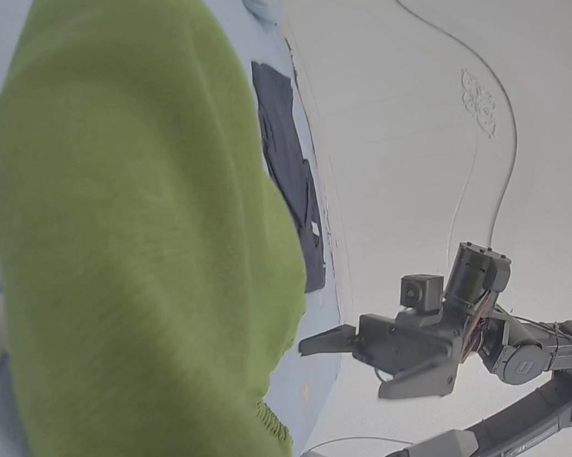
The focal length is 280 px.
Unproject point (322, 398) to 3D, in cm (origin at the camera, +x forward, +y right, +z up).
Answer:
(53.4, 9.2, -33.8)

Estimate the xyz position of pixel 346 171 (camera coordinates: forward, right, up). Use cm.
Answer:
(93.1, 19.2, 17.9)

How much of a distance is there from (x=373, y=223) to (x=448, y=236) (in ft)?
0.726

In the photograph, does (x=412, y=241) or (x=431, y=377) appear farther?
(x=412, y=241)

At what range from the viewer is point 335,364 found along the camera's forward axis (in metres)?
0.701

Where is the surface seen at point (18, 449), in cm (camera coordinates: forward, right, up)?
(5.2, -9.4, -8.0)

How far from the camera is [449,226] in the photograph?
2.698ft

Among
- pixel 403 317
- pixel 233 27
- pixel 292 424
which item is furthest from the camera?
pixel 233 27

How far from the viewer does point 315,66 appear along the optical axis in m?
1.004

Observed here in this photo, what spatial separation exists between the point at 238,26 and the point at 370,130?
55.6 centimetres

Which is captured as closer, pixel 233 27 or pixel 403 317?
pixel 403 317

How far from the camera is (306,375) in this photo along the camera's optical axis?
17.18 inches

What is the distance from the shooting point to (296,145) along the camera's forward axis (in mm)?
607

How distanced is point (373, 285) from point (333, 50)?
2.628 ft

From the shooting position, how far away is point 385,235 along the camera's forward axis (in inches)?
34.38

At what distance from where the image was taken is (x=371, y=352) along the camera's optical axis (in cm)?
27.1

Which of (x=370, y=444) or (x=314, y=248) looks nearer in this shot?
(x=314, y=248)

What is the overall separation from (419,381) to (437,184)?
0.791 meters

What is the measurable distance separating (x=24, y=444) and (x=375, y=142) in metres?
0.999

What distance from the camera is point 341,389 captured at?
80.7 centimetres

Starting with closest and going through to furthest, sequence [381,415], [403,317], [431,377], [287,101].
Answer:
[431,377], [403,317], [287,101], [381,415]

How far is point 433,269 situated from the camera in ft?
2.735

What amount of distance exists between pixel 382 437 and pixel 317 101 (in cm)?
108.7
